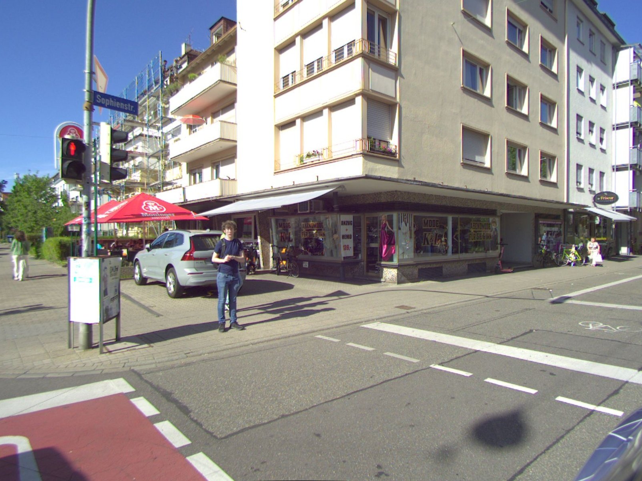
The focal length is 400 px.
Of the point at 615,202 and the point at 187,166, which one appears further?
the point at 615,202

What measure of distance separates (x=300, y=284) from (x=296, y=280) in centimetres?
93

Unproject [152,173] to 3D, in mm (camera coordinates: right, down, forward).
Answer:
(-12136, -4656, 28067)

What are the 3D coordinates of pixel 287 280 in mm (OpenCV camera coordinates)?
(-1118, 1254, 12918)

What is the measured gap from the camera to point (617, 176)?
28340 millimetres

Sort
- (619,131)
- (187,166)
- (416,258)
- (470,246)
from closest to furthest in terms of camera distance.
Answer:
(416,258), (470,246), (187,166), (619,131)

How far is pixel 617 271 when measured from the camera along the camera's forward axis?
17298 mm

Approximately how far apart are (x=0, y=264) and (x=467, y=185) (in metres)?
22.0

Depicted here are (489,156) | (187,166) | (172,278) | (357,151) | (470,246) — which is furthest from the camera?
(187,166)

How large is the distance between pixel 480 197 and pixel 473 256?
7.87ft

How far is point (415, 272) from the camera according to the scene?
13.1 metres

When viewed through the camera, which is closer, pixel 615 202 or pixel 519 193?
pixel 519 193

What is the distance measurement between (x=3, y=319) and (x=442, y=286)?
10706 millimetres

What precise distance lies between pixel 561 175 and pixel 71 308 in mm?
23321

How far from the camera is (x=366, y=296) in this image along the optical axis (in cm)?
1004

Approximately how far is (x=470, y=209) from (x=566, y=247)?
30.0 feet

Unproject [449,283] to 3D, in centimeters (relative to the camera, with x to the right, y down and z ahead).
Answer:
(397, 128, 1256)

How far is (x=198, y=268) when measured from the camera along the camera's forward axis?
9.35 metres

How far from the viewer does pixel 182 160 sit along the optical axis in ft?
80.1

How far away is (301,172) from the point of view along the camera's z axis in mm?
13586

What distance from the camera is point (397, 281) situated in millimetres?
12645

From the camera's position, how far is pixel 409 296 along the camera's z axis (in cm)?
1025

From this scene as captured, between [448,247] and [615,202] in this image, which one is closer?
[448,247]
